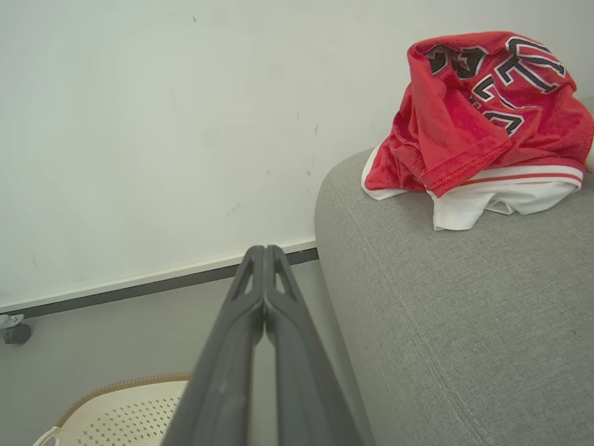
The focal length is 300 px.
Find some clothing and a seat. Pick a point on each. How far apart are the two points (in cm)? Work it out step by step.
Clothing: at (489, 127), depth ≈ 26.1 cm
Seat: at (468, 321), depth ≈ 22.5 cm
Offset in the image plane ≈ 17.0 cm
Depth offset = 26.1 - 22.5 = 3.6 cm
Distance = sqrt(offset in the image plane^2 + depth offset^2) = sqrt(17.0^2 + 3.6^2) = 17.4 cm
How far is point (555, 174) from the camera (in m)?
0.26
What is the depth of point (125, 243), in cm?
76.8
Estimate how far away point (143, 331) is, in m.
0.76
